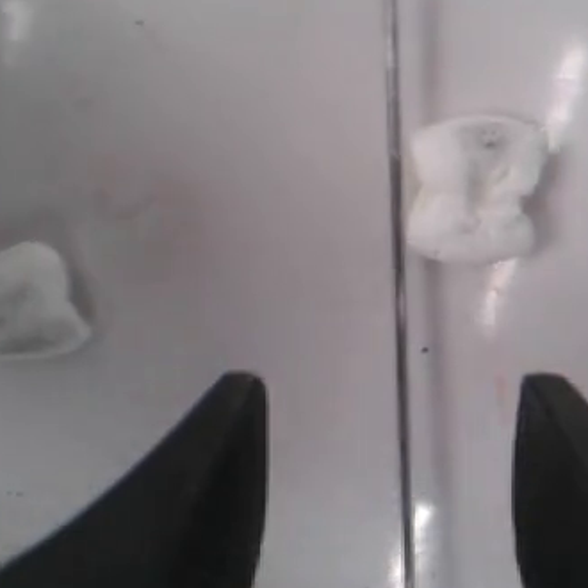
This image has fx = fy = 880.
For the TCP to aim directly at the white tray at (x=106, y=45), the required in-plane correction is 58 millimetres to the left and 40 millimetres up.
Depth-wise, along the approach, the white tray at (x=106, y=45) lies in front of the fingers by 78 millimetres.
